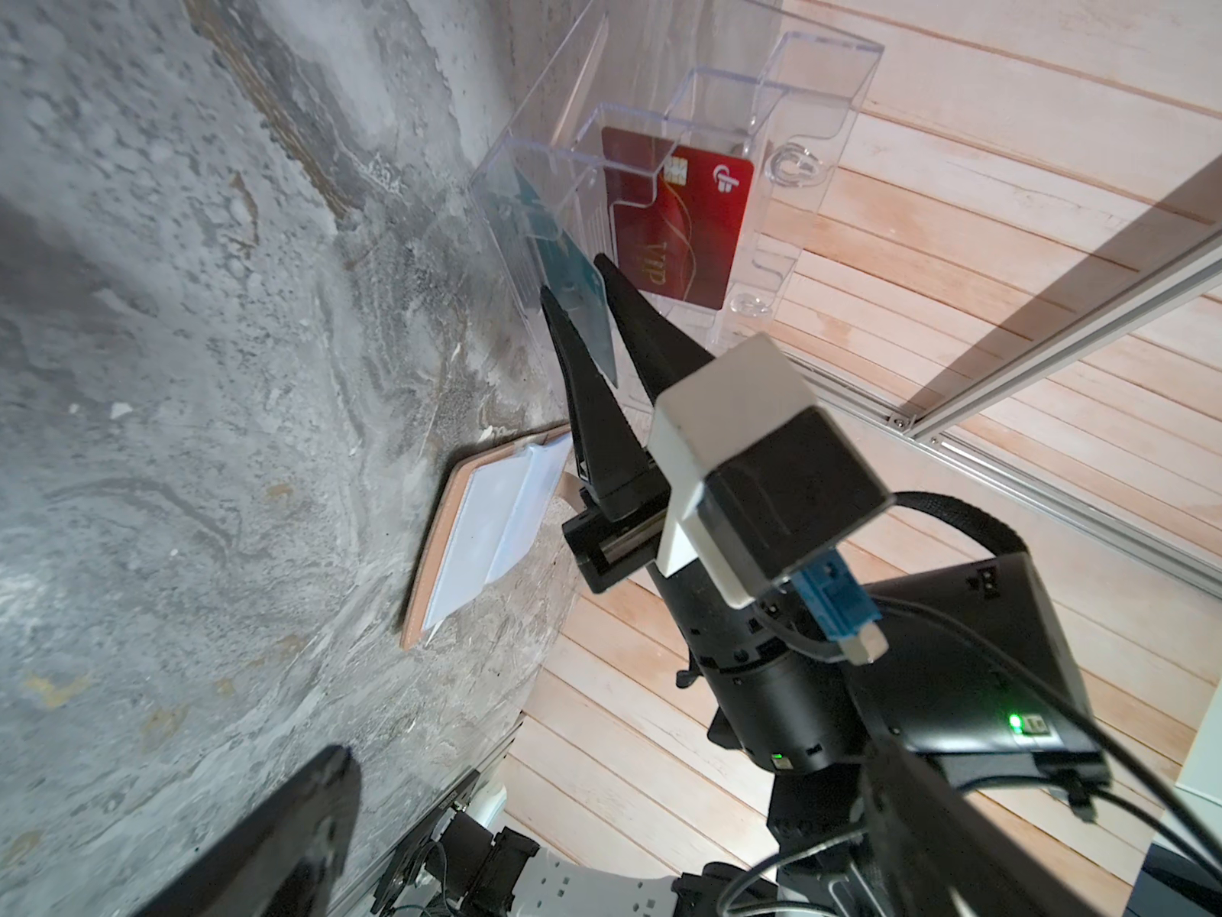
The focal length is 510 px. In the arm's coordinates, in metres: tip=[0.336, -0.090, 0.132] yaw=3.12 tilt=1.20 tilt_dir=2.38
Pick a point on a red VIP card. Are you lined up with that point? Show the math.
Red VIP card: pixel (683, 231)
Going straight down, the gripper lands at: (159, 478)
Gap right in the image ≈ 0.166 m
Gap up in the image ≈ -0.043 m (as if seen from straight overhead; perspective puts the point's pixel above the landing spot)
Image right, in the arm's axes = (cos(yaw), sin(yaw)) = (cos(3.12), sin(3.12)) = (-1.000, 0.022)
Image up, in the arm's axes = (-sin(yaw), cos(yaw)) = (-0.022, -1.000)
Move = gap right × image right + gap up × image up = 0.166 × (-1.000, 0.022) + (-0.043) × (-0.022, -1.000) = (-0.165, 0.047) m
New position = tip + move = (0.336, -0.090) + (-0.165, 0.047) = (0.171, -0.043) m
Distance to move = √((-0.165)² + 0.047²) = 0.172 m
Lined up (within 0.02 m)? 0.172 ≥ 0.02, so no
